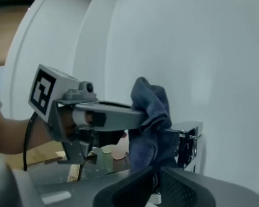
> Quick one: depth of the chrome faucet at 190,142?
4.8 in
> is the spot at pixel 119,153 nearer to camera compared to the spot at pixel 89,149
Return a boolean.
false
> Estimate the distance that separates the spot at pixel 242,124 and the chrome faucet at 190,142.
5.2 in
> I need to know: is the spot at pixel 200,131 over 10 in from the camera? Return a boolean.
false
> Report the depth value at the spot at pixel 242,124.
4.0 in
> distance from camera to the spot at pixel 113,58?
22.1 in
